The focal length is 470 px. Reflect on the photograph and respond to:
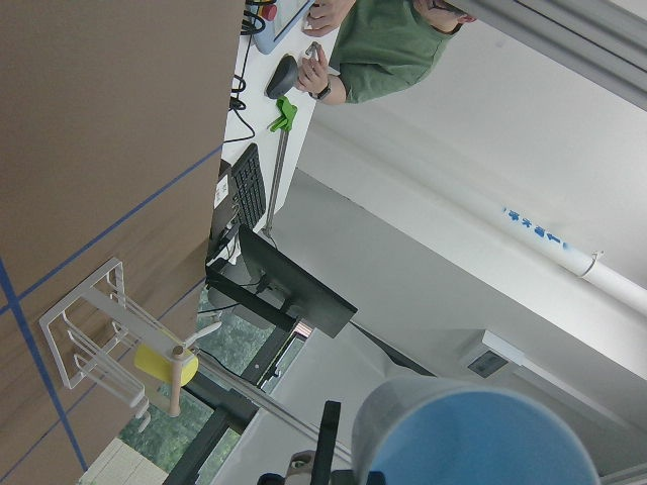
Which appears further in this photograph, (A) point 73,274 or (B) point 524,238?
(B) point 524,238

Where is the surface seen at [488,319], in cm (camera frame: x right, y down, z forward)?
(87.2, 39.5, 248.9)

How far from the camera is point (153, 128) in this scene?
588mm

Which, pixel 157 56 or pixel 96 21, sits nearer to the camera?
pixel 96 21

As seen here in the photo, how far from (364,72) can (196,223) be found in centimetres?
82.0

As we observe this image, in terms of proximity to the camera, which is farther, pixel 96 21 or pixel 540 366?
pixel 540 366

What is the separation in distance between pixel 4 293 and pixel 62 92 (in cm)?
23.6

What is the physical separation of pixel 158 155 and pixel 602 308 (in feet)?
8.228

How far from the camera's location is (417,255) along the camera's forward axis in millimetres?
2437

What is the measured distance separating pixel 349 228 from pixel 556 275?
1.128 meters

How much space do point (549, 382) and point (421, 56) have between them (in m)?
1.926

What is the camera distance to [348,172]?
8.334 ft

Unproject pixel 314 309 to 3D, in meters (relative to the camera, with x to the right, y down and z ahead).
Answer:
(-0.023, 0.161, 1.174)

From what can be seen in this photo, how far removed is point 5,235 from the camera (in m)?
0.464

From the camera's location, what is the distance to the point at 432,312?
2667mm

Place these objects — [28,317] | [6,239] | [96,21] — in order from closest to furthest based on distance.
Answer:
[96,21] < [6,239] < [28,317]

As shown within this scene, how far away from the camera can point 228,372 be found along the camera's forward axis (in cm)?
134.4

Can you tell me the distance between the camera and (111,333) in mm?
816

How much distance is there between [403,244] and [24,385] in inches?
77.75

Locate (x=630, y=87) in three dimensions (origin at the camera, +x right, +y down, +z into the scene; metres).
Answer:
(0.294, -0.152, 0.449)

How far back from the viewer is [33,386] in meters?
0.677

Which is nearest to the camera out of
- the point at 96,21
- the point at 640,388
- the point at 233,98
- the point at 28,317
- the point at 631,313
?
the point at 96,21

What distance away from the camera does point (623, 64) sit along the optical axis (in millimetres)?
438
